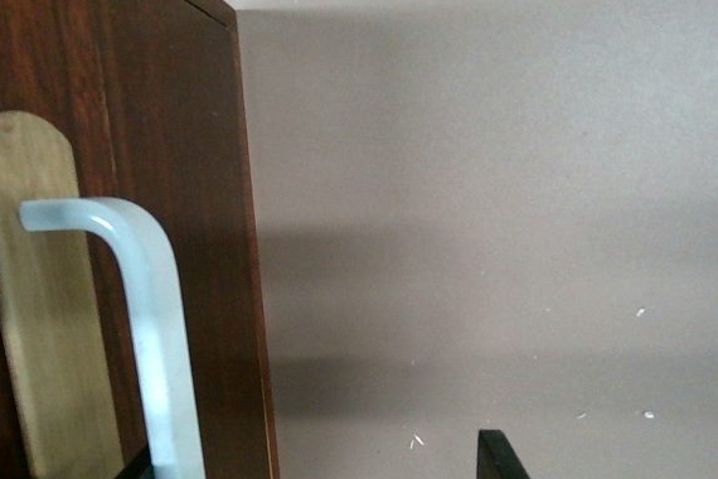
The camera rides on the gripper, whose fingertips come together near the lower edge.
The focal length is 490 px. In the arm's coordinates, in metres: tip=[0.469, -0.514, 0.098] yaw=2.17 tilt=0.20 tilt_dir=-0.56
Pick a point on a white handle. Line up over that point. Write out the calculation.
White handle: pixel (126, 227)
Spot straight below the gripper: (382, 351)
Gap right in the image ≈ -0.037 m
Gap up in the image ≈ 0.080 m
Image right, in the arm's axes = (cos(yaw), sin(yaw)) = (cos(2.17), sin(2.17)) = (-0.564, 0.826)
Image up, in the arm's axes = (-sin(yaw), cos(yaw)) = (-0.826, -0.564)
Move = gap right × image right + gap up × image up = -0.037 × (-0.564, 0.826) + 0.080 × (-0.826, -0.564) = (-0.045, -0.076) m
New position = tip + move = (0.469, -0.514) + (-0.045, -0.076) = (0.424, -0.590) m
Length of the move = √((-0.045)² + (-0.076)²) = 0.088 m
Lined up before moving (within 0.02 m)? 0.088 ≥ 0.02, so no
